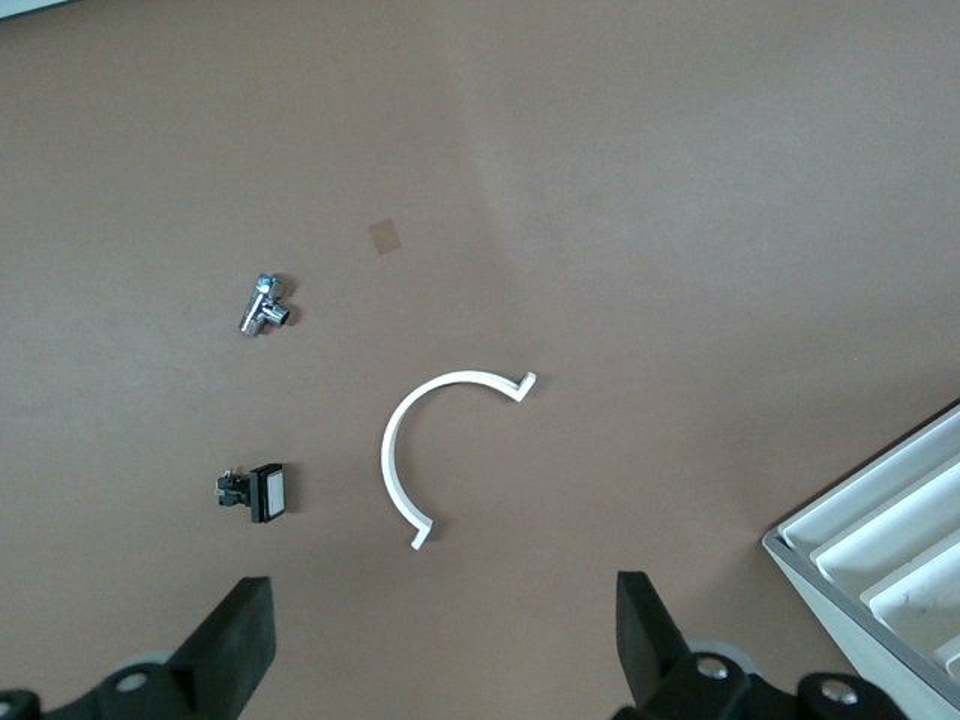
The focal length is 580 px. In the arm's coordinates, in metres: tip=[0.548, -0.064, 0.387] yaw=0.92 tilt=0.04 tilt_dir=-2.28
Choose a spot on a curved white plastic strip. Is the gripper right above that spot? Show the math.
Curved white plastic strip: pixel (515, 390)
Going straight down, the gripper lands at: (492, 396)
Gap right in the picture: about 0.022 m
Gap up in the picture: about 0.008 m
Picture right, in the arm's axes = (cos(yaw), sin(yaw)) = (cos(0.92), sin(0.92)) = (0.606, 0.796)
Picture up, in the arm's axes = (-sin(yaw), cos(yaw)) = (-0.796, 0.606)
Move = gap right * picture right + gap up * picture up = 0.022 * (0.606, 0.796) + 0.008 * (-0.796, 0.606) = (0.007, 0.022) m
New position = tip + move = (0.548, -0.064) + (0.007, 0.022) = (0.555, -0.042) m
Length of the move = sqrt(0.007^2 + 0.022^2) = 0.023 m
Lined up (within 0.02 m)? 0.023 >= 0.02, so no
